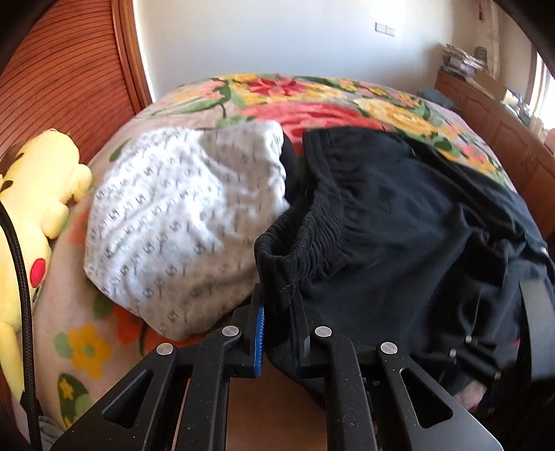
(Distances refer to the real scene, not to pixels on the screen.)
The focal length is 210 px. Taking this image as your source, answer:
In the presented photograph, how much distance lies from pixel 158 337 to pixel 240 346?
7.59 inches

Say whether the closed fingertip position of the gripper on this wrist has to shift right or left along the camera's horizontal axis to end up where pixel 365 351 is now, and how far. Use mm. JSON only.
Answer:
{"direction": "right", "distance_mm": 35}

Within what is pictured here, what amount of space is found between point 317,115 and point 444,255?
46.8 cm

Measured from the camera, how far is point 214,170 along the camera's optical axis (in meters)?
0.250

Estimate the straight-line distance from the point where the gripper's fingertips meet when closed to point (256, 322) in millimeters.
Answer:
45

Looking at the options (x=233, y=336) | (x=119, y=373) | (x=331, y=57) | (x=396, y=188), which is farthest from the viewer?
(x=331, y=57)

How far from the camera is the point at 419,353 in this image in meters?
0.147

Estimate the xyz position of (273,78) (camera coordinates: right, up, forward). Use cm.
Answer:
(-2.3, 67.5, 72.4)

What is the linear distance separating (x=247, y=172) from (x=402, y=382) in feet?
0.779

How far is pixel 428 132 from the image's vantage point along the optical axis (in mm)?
516

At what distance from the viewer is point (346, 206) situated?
0.256m

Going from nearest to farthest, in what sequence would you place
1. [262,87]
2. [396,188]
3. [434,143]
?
1. [396,188]
2. [434,143]
3. [262,87]

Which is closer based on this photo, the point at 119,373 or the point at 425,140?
the point at 119,373

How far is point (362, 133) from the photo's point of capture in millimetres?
380

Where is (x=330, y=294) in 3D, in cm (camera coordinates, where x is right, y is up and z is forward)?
(5.0, -5.4, 20.1)

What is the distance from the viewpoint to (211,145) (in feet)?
0.843

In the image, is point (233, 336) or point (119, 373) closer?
point (233, 336)

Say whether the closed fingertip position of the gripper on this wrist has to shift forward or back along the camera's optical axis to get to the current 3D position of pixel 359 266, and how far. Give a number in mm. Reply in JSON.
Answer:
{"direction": "forward", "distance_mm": 85}

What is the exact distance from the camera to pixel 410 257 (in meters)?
0.224

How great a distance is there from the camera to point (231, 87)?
653mm

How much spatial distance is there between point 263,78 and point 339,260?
85.9 centimetres

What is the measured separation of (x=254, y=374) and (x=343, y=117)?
0.613m

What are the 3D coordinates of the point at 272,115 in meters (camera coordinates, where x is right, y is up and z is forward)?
(-0.019, 0.323, 0.501)

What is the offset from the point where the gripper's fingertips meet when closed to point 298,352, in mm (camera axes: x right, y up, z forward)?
(7, -8, -58)

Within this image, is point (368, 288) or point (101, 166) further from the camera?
point (101, 166)

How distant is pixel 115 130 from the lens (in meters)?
0.565

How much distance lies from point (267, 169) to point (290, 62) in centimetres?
166.8
